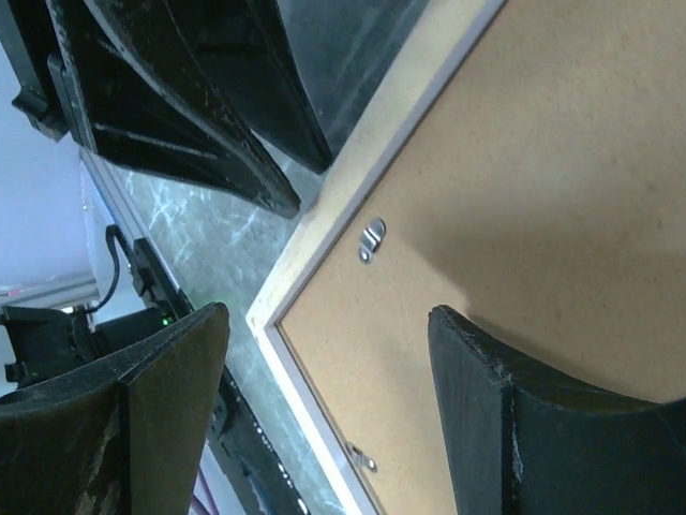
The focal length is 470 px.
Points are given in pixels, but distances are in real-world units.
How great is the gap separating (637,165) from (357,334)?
132 millimetres

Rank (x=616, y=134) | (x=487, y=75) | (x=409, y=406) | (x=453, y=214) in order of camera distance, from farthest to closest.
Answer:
(x=409, y=406) → (x=453, y=214) → (x=487, y=75) → (x=616, y=134)

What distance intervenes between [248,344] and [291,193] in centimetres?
17.8

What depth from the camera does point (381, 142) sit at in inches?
6.15

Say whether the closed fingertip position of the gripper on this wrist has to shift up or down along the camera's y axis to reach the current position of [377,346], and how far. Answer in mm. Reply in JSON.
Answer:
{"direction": "down", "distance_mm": 20}

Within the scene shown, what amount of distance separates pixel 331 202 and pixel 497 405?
118 millimetres

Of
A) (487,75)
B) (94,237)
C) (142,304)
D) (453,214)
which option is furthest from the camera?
(94,237)

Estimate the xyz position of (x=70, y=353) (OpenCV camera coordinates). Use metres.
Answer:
(-0.203, 0.071, 0.345)

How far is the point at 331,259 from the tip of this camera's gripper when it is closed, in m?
0.063

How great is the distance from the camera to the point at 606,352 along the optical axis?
0.126 metres

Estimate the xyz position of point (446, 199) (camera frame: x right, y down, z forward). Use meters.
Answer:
(0.034, -0.019, 0.152)

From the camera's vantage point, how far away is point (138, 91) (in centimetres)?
16.0

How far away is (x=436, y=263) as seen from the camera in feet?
0.535

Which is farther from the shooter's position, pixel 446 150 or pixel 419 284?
pixel 419 284

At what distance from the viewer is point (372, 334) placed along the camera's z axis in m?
0.202

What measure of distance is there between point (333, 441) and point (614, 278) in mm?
171

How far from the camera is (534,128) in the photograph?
0.125m

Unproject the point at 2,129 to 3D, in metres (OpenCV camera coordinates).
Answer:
(-0.368, -0.139, 0.499)

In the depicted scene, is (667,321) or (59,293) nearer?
(667,321)

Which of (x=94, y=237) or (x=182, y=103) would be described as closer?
(x=182, y=103)

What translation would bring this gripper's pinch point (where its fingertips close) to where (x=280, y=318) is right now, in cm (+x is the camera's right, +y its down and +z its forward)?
(-3.0, 1.6, 11.1)

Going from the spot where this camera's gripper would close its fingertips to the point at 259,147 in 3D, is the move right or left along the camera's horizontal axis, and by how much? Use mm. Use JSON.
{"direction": "left", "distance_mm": 25}

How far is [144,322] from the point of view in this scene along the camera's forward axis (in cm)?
40.0

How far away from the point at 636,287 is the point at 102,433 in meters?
0.122

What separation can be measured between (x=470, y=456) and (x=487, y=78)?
0.327ft

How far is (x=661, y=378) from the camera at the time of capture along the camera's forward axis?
117 millimetres

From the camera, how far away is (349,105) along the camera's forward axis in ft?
0.630
